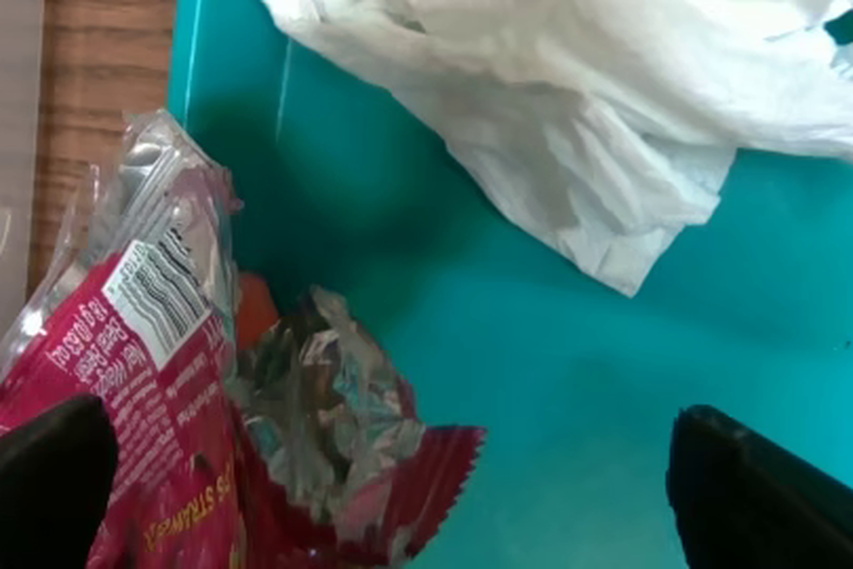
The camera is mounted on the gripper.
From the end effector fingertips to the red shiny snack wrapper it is 0.022 meters.
